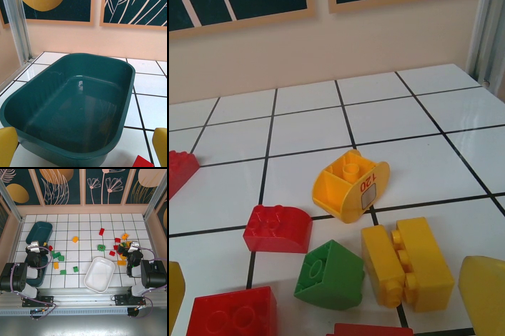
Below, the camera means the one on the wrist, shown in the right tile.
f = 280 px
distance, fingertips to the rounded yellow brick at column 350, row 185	11.9 centimeters
